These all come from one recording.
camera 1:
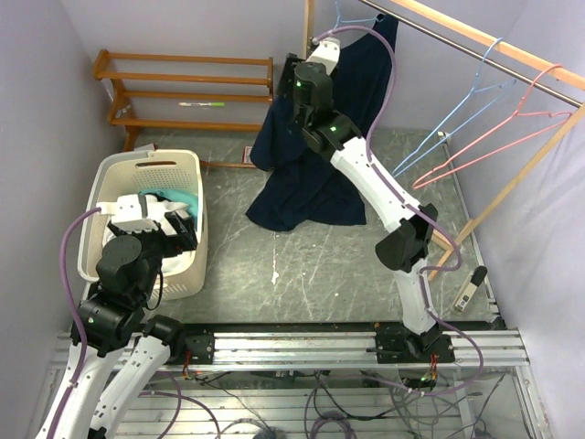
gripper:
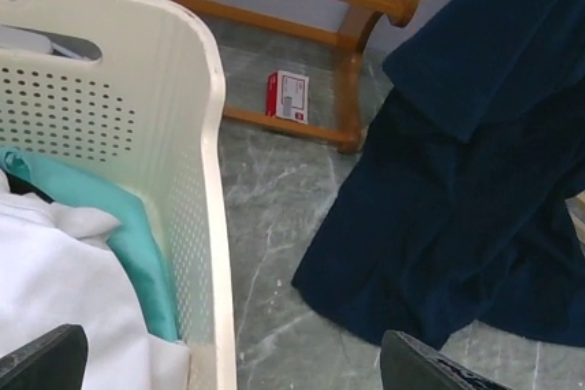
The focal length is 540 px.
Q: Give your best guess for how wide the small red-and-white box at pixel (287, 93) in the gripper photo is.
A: The small red-and-white box at pixel (287, 93) in the gripper photo: about 45 millimetres.
